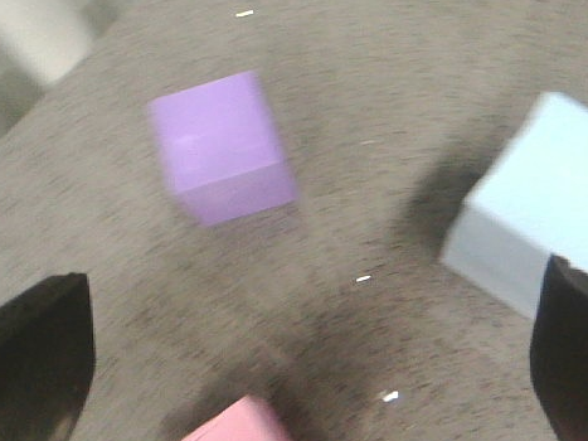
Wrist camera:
Set the gripper width for the purple cube: how wide is it (metres)? Tell me briefly.
=> About 0.062 metres across.
What's the range from the camera to the purple cube (metres)? Tell me briefly.
=> The depth is 0.319 metres.
